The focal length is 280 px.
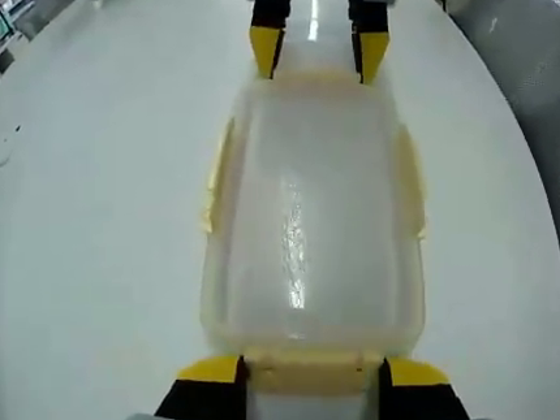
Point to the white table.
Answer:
(60, 234)

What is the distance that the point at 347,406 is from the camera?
0.106 meters

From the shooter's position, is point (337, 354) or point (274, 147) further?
point (274, 147)

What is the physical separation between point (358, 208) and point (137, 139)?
16.8cm

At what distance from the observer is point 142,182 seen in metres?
0.170

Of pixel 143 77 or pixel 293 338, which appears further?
pixel 143 77

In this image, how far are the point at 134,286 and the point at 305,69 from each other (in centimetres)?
19.8

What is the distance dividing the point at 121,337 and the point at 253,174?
0.413 feet

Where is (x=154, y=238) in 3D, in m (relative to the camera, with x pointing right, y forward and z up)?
(-0.076, 0.152, -0.016)

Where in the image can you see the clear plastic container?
[310, 221]

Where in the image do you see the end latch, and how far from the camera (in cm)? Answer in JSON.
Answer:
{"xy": [310, 360], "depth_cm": 10.7}

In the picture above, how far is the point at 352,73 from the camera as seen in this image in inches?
7.77

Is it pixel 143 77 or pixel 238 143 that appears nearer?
pixel 238 143

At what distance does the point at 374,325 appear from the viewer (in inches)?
4.81

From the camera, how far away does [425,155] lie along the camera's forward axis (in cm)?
16.1

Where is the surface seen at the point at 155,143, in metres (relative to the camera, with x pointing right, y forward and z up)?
(-0.092, 0.183, 0.049)

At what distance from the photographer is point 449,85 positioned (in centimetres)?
19.3

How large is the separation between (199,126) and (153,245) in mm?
87

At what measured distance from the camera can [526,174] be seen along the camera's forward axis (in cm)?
15.1

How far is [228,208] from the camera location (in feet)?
0.509
